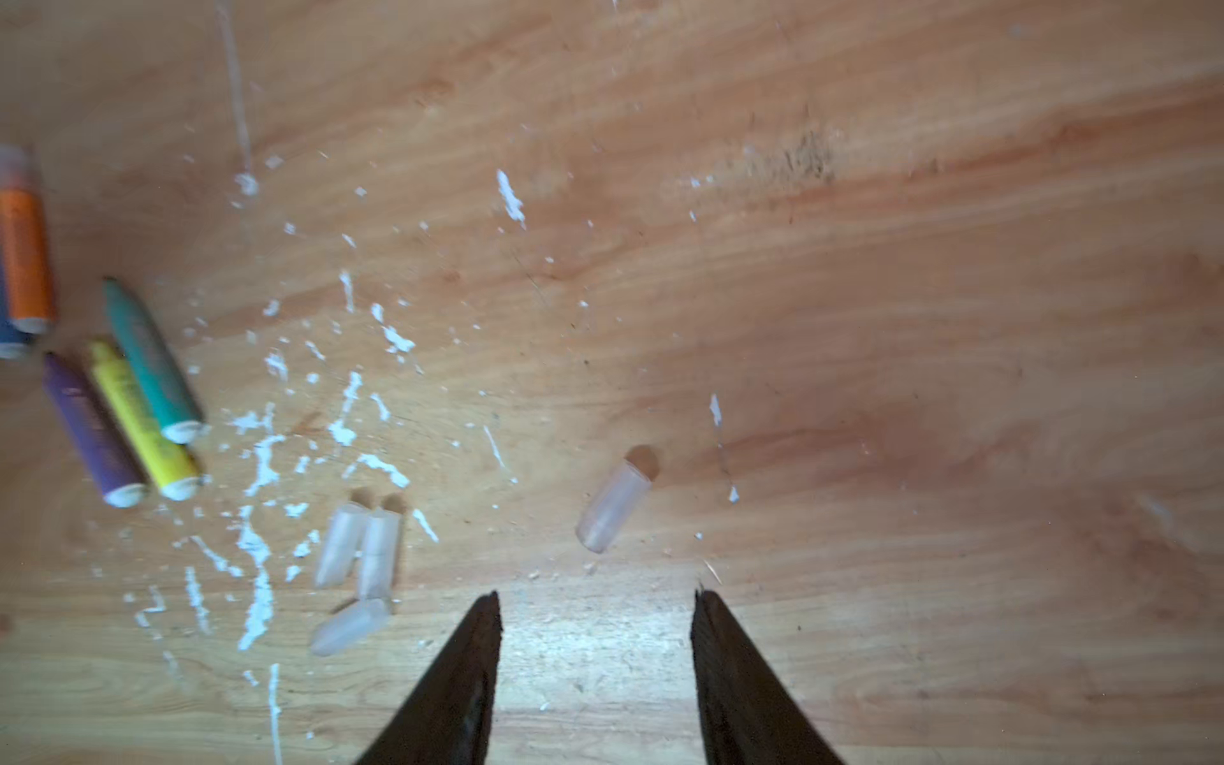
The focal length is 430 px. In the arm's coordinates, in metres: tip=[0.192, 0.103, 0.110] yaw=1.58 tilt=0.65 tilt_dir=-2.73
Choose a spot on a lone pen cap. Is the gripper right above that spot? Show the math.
Lone pen cap: pixel (616, 507)
Spot straight below the gripper: (655, 523)
Error right in the picture ≈ -0.015 m
Error up in the picture ≈ 0.007 m
Picture right, in the arm's axes = (cos(yaw), sin(yaw)) = (cos(1.58), sin(1.58)) = (-0.009, 1.000)
Picture up, in the arm's axes = (-sin(yaw), cos(yaw)) = (-1.000, -0.009)
Move = error right × picture right + error up × picture up = -0.015 × (-0.009, 1.000) + 0.007 × (-1.000, -0.009) = (-0.007, -0.015) m
Target = tip + move = (0.192, 0.103) + (-0.007, -0.015) = (0.185, 0.088) m
Length of the move = √((-0.007)² + (-0.015)²) = 0.017 m
Lined up (within 0.02 m)? 0.017 < 0.02, so yes
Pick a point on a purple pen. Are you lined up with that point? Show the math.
Purple pen: pixel (93, 431)
Spot straight below the gripper: (655, 523)
Error right in the picture ≈ -0.342 m
Error up in the picture ≈ 0.037 m
Picture right, in the arm's axes = (cos(yaw), sin(yaw)) = (cos(1.58), sin(1.58)) = (-0.009, 1.000)
Picture up, in the arm's axes = (-sin(yaw), cos(yaw)) = (-1.000, -0.009)
Move = error right × picture right + error up × picture up = -0.342 × (-0.009, 1.000) + 0.037 × (-1.000, -0.009) = (-0.034, -0.342) m
Target = tip + move = (0.192, 0.103) + (-0.034, -0.342) = (0.158, -0.239) m
Length of the move = √((-0.034)² + (-0.342)²) = 0.344 m
Lined up (within 0.02 m)? 0.344 ≥ 0.02, so no
